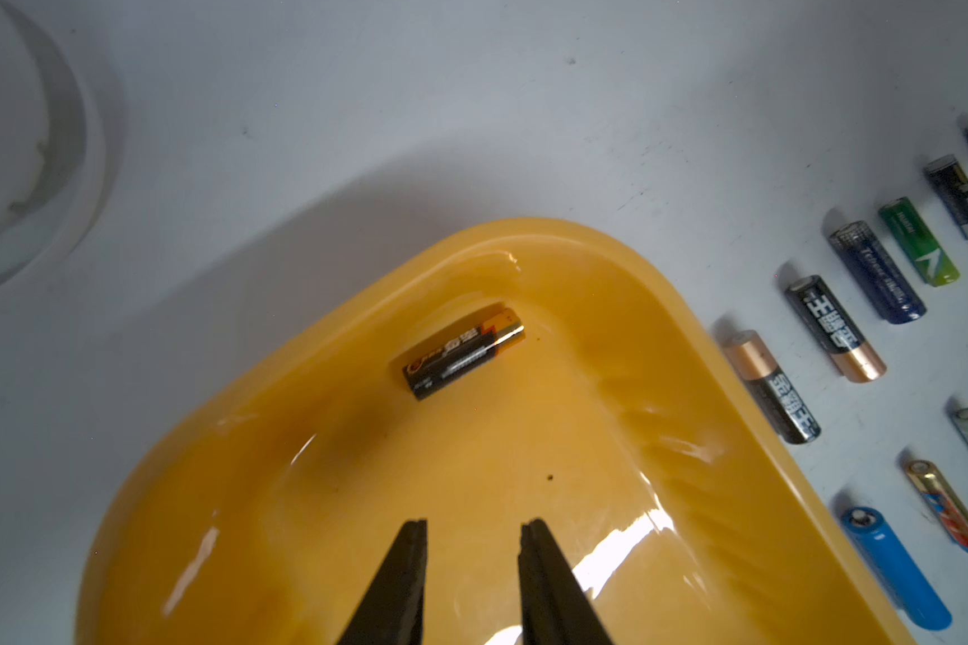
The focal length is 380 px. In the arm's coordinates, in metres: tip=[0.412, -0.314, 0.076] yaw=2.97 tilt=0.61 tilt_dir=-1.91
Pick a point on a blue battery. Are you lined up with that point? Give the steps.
Blue battery: pixel (860, 250)
Where the gripper would land if lowered straight down: (461, 476)
Offset right in the picture ~ 0.180 m
Offset up in the picture ~ 0.089 m
Picture right, in the arm's axes = (cos(yaw), sin(yaw)) = (cos(2.97), sin(2.97)) = (-0.985, 0.171)
Picture up, in the arm's axes = (-sin(yaw), cos(yaw)) = (-0.171, -0.985)
Move = offset right * picture right + offset up * picture up = 0.180 * (-0.985, 0.171) + 0.089 * (-0.171, -0.985) = (-0.193, -0.057) m
Target = tip + move = (0.412, -0.314) + (-0.193, -0.057) = (0.219, -0.371) m
Length of the move = sqrt((-0.193)**2 + (-0.057)**2) = 0.201 m
Lined up (within 0.02 m)? 0.201 >= 0.02, so no
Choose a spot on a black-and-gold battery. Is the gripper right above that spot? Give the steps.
Black-and-gold battery: pixel (487, 339)
Where the gripper would land if lowered straight down: (461, 476)
Offset right in the picture ~ 0.008 m
Offset up in the picture ~ 0.051 m
Picture right, in the arm's axes = (cos(yaw), sin(yaw)) = (cos(2.97), sin(2.97)) = (-0.985, 0.171)
Picture up, in the arm's axes = (-sin(yaw), cos(yaw)) = (-0.171, -0.985)
Move = offset right * picture right + offset up * picture up = 0.008 * (-0.985, 0.171) + 0.051 * (-0.171, -0.985) = (-0.017, -0.049) m
Target = tip + move = (0.412, -0.314) + (-0.017, -0.049) = (0.395, -0.363) m
Length of the move = sqrt((-0.017)**2 + (-0.049)**2) = 0.052 m
Lined up (within 0.02 m)? 0.052 >= 0.02, so no
